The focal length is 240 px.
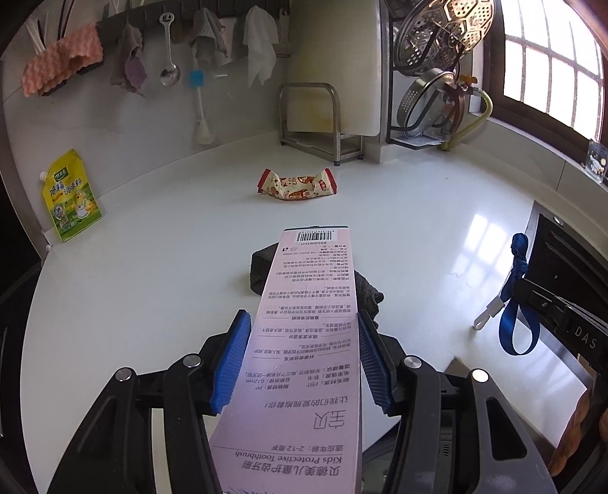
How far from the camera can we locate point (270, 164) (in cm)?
49.3

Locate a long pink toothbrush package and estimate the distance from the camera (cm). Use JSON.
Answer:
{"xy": [302, 345], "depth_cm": 10.2}

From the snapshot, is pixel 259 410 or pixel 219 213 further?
pixel 219 213

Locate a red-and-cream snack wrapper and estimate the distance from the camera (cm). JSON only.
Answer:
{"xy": [298, 184], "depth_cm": 37.0}

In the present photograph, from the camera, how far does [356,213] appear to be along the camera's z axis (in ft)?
1.093

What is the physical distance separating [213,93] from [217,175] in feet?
0.663

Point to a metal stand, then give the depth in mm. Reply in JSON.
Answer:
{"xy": [336, 127], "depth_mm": 417}

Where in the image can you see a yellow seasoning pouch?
[70,196]

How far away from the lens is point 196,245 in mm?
295

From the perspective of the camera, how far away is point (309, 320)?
11.2 cm

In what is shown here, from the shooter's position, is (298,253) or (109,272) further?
(109,272)

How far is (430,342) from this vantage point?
0.178 m

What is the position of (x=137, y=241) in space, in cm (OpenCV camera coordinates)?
(-26.1, -1.1, 31.3)

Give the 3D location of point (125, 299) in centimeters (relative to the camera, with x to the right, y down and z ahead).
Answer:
(-21.3, 6.1, 22.6)

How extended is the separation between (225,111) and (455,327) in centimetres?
59.3

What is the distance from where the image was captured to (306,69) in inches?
17.01

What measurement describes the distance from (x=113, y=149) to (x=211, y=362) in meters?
0.541

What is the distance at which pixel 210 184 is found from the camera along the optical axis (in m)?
0.441

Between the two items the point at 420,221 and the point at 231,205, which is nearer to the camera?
the point at 420,221

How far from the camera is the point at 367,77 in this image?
0.330 meters

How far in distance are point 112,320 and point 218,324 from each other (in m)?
0.141
